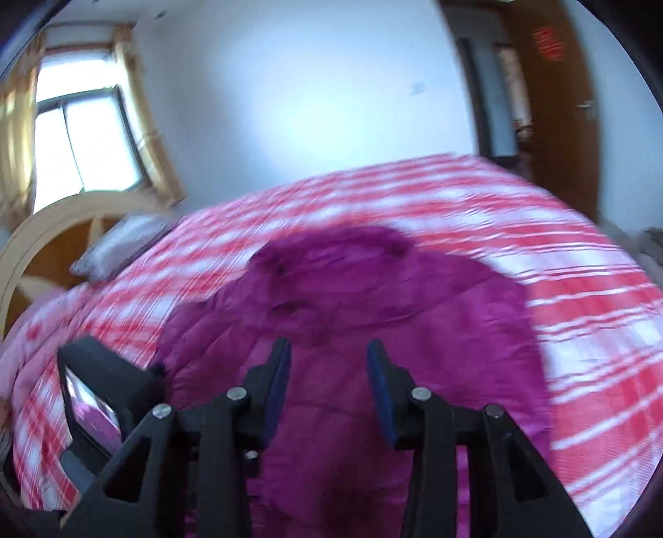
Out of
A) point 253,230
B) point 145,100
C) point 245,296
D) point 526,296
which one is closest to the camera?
point 526,296

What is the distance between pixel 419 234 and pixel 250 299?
0.303 metres

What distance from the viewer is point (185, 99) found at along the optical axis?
1.622m

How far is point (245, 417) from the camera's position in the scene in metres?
0.066

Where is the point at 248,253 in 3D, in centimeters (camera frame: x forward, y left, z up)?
(56.5, 17.4, 6.9)

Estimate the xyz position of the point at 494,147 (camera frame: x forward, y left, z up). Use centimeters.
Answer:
(264.9, -248.0, 197.3)

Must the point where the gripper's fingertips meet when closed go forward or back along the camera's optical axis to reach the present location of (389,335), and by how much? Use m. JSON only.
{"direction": "forward", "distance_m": 0.100}

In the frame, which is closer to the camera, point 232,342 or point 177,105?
point 232,342

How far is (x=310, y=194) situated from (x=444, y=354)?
31.18 inches

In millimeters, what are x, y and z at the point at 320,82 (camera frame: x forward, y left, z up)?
(1524, 18, 1578)

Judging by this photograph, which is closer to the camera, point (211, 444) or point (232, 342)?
point (211, 444)

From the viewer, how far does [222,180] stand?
6.890 ft

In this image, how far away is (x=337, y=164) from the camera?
191.1cm

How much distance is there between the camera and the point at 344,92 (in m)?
1.554

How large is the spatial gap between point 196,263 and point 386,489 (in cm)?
65.8

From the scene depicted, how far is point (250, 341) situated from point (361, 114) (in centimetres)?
199.1

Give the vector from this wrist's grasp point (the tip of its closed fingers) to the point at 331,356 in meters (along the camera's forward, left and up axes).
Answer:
(0.103, -0.007, -0.033)

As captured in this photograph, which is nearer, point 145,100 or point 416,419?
point 416,419

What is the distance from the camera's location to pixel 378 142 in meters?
1.760

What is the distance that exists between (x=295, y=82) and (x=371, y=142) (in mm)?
808

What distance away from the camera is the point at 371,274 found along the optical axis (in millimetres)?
331

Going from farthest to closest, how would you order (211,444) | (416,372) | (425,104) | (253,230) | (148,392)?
(425,104)
(253,230)
(416,372)
(148,392)
(211,444)

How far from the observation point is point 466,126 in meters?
1.526

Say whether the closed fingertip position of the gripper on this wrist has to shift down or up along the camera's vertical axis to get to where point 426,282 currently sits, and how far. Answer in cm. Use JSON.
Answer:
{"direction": "up", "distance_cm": 3.7}

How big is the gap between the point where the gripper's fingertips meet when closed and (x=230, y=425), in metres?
0.076

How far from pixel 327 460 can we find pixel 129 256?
1.236m

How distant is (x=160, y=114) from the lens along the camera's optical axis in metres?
1.495
